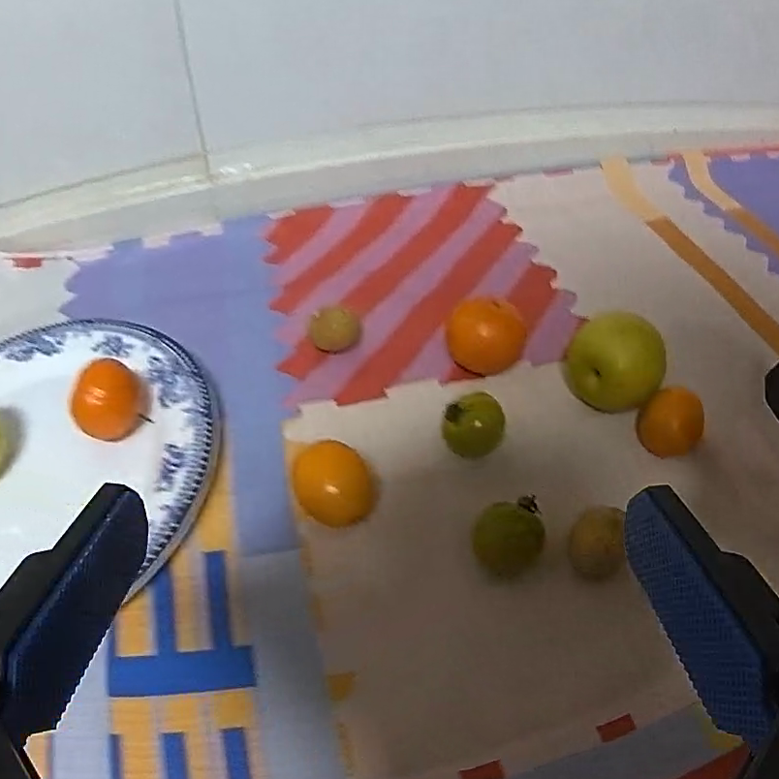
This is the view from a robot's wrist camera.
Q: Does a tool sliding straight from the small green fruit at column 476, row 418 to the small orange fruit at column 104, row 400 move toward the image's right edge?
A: no
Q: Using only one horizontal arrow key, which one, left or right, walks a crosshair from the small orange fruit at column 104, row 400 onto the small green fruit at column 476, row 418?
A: right
